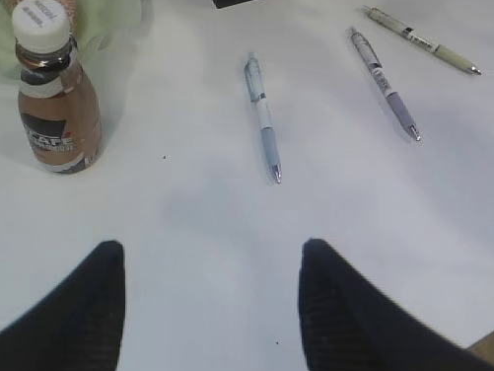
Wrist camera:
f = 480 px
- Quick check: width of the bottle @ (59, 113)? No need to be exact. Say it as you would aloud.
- Forty-eight millimetres.
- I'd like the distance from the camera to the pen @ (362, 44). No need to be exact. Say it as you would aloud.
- Five hundred thirty-one millimetres.
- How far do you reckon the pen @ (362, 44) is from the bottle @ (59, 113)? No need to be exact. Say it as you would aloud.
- Three hundred forty-five millimetres.
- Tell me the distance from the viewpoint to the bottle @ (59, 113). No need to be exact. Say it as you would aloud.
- Three hundred thirty-eight millimetres.
